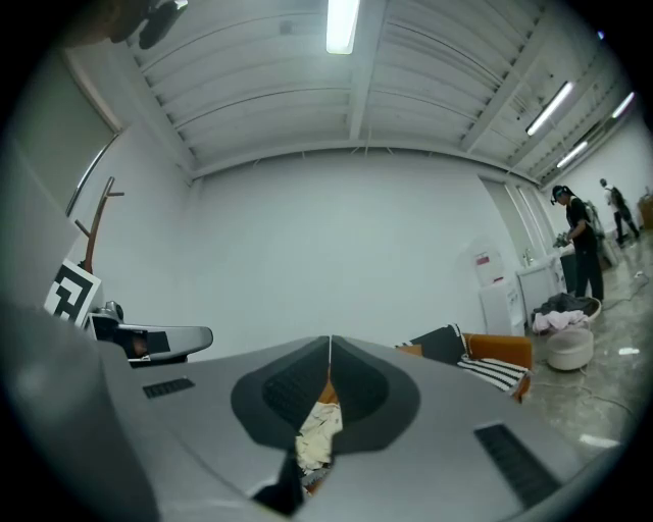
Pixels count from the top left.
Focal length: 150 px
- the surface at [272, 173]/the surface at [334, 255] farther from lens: The surface at [272, 173]
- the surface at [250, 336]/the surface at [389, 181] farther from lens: The surface at [389, 181]
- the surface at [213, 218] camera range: 133 cm
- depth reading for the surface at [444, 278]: 119 cm
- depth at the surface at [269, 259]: 122 cm
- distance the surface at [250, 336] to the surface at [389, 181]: 196 cm
